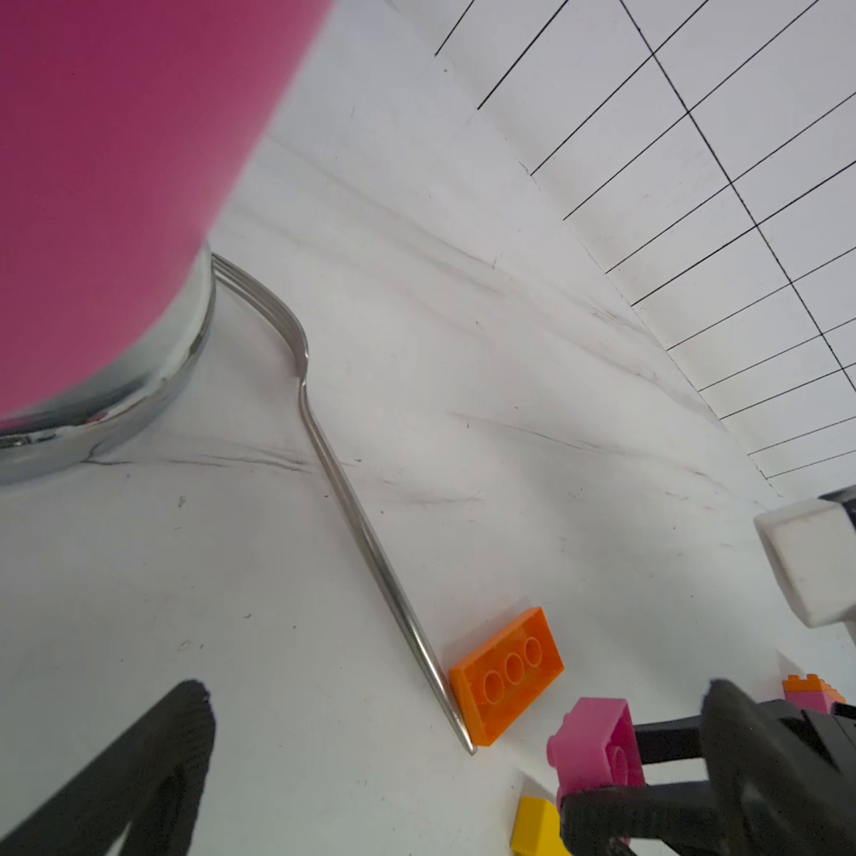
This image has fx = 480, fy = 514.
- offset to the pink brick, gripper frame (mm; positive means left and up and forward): (-47, -71, 37)
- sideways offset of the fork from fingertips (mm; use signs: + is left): 49
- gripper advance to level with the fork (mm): 113
